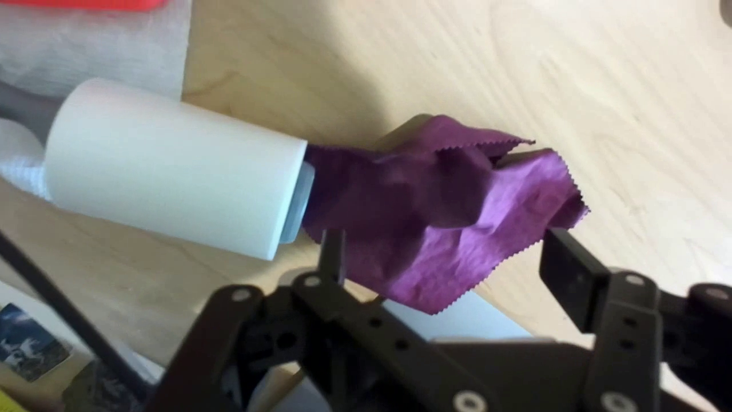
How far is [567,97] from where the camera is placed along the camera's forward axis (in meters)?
0.24

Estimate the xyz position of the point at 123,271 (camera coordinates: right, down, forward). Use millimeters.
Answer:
(-163, 43, 280)

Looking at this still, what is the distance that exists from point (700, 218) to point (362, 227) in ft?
0.74

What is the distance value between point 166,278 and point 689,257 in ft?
1.18

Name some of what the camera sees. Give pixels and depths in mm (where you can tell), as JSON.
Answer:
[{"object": "crumpled purple cloth", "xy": [395, 200], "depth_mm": 242}, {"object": "white roller", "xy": [172, 172]}]

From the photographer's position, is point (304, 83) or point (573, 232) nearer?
point (304, 83)

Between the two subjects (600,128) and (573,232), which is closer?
(600,128)

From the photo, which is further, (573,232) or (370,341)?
(573,232)

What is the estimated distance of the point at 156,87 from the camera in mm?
227

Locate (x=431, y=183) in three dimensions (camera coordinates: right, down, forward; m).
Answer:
(0.036, -0.014, 0.240)

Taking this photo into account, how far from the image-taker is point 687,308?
11.4cm

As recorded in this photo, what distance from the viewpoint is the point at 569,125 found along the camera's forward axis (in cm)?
24.7

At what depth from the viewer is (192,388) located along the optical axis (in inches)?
3.18

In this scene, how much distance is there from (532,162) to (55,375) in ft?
1.12

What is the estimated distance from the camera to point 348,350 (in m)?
0.09

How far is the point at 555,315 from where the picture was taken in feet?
1.03

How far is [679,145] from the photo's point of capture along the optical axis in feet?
0.83

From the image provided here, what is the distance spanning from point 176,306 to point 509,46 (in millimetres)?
271
